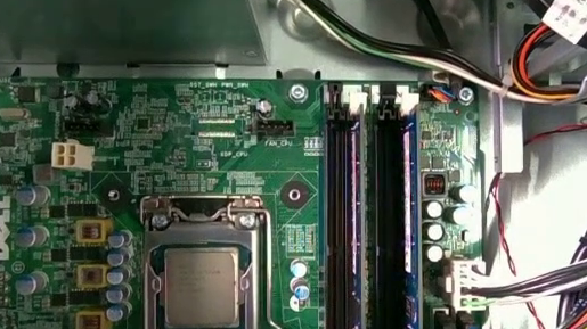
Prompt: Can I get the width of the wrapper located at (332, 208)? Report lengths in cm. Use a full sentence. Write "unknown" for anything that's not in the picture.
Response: unknown

